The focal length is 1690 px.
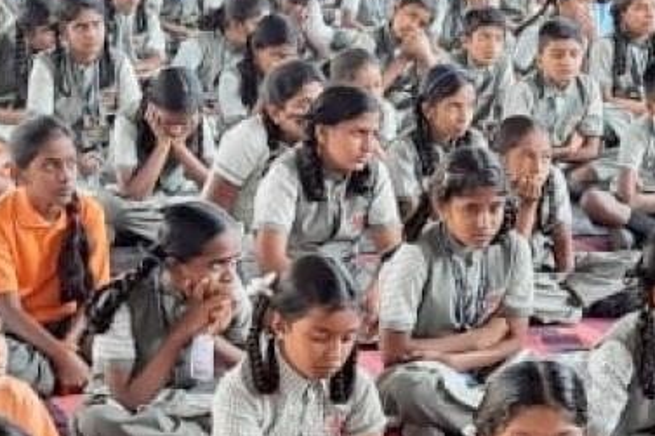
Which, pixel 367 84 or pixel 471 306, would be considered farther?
pixel 367 84

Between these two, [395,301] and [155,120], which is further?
[155,120]

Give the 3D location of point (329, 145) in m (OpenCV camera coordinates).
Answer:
(0.00, -0.16, 3.73)

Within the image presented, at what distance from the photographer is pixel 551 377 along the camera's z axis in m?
2.22

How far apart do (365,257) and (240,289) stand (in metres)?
1.12

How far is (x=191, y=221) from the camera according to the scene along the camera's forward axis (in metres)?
3.08

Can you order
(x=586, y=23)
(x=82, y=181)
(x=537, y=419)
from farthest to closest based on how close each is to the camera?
(x=586, y=23) → (x=82, y=181) → (x=537, y=419)

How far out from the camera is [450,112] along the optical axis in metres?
4.29

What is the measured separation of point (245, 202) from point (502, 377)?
215 cm

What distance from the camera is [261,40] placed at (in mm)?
4998

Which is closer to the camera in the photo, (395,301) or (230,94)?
(395,301)

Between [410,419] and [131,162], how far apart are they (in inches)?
58.1

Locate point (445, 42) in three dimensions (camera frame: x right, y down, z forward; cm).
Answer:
(47, -70, 668)

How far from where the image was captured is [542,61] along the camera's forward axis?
5166mm

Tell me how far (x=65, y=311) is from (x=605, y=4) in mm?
3467

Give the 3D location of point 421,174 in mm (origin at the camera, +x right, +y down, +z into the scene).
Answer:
(241, -112, 4345)

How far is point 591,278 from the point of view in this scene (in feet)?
14.7

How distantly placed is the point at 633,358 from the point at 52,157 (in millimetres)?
1304

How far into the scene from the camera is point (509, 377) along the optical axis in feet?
7.33

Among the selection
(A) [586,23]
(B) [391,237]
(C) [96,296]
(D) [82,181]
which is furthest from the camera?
(A) [586,23]

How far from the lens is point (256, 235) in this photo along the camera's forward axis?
3.89m

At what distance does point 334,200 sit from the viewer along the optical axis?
3.92 meters

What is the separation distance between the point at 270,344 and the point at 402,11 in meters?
3.21
